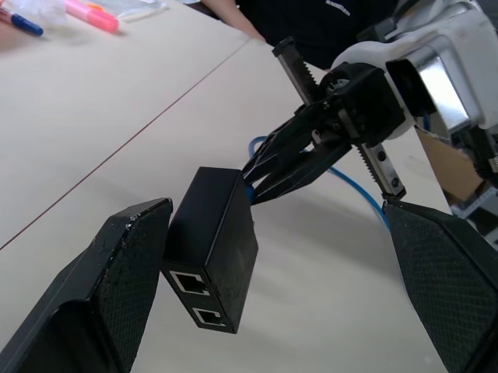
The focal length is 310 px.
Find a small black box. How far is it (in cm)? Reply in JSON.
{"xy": [212, 249], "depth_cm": 9.6}
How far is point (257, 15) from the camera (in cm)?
88.5
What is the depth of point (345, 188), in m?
0.328
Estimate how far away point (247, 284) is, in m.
0.126
